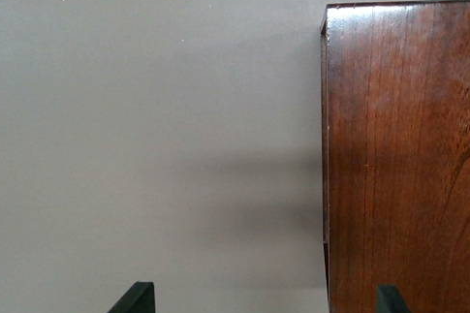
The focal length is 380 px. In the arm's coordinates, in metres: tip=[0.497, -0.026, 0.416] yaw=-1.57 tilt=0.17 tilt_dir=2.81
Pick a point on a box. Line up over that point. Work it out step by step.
Box: pixel (451, 159)
Spot straight below the gripper: (297, 124)
Gap right in the picture ≈ 0.156 m
Gap up in the picture ≈ 0.001 m
Picture right, in the arm's axes = (cos(yaw), sin(yaw)) = (cos(-1.57), sin(-1.57)) = (0.001, -1.000)
Picture up, in the arm's axes = (-sin(yaw), cos(yaw)) = (1.000, 0.001)
Move = gap right × picture right + gap up × picture up = 0.156 × (0.001, -1.000) + 0.001 × (1.000, 0.001) = (0.001, -0.156) m
Goal = tip + move = (0.497, -0.026) + (0.001, -0.156) = (0.498, -0.182) m
Distance to move = √(0.001² + (-0.156)²) = 0.156 m
Lined up before the move (within 0.02 m)? 0.156 ≥ 0.02, so no
